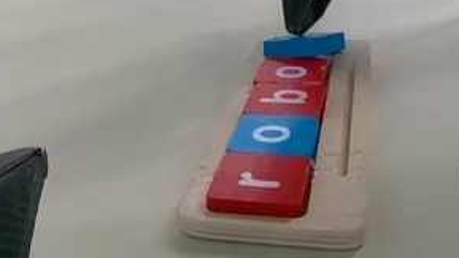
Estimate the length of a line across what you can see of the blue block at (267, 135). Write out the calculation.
True size ≈ 3.2 cm
Edges: (234, 134), (318, 137)
Apparent size = √((318 - 234)² + (137 - 134)²) = 84 px
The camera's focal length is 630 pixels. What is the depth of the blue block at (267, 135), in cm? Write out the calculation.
Distance from the camera = focal length · true size / apparent size = 630 · 3.2 / 84 = 24.0 cm
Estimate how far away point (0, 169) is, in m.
0.084
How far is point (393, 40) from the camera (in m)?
0.327
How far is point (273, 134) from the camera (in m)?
0.237
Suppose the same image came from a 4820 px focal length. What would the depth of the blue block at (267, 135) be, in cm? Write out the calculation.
Distance from the camera = focal length · true size / apparent size = 4820 · 3.2 / 84 = 183.6 cm
